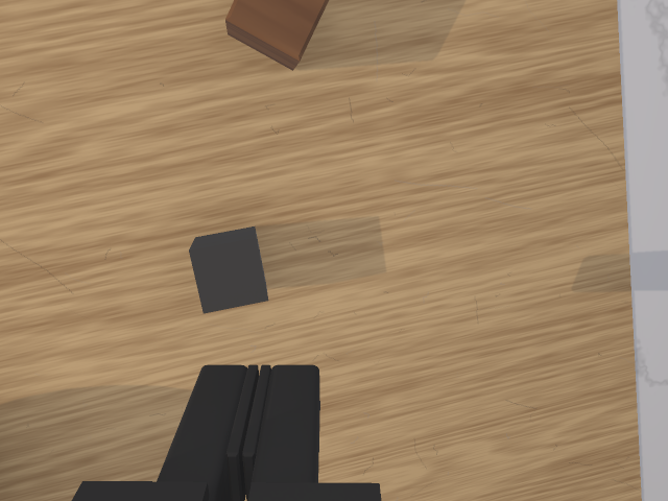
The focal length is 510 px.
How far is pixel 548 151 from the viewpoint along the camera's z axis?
200mm

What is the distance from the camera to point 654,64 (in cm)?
20.1

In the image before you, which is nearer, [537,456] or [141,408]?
[141,408]

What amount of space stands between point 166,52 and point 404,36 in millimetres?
83

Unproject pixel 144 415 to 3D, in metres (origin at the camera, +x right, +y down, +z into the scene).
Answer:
(-0.074, 0.065, 0.195)

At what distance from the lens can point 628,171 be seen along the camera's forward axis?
0.209 m

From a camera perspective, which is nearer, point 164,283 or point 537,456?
point 164,283

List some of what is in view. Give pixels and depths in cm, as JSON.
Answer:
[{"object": "block", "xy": [276, 26], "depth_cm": 15.0}]

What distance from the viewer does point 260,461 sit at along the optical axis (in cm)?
9.5

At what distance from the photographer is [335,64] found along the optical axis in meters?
0.179

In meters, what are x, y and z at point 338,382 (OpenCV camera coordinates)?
(0.002, 0.054, 0.206)

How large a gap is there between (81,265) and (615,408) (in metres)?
0.232

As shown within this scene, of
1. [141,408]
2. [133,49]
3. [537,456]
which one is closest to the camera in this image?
[133,49]

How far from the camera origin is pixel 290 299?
0.195 m

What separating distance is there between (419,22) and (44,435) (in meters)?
0.208

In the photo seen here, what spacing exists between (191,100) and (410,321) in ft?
0.387

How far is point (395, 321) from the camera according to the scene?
205 millimetres

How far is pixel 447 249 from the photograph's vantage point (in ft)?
0.661
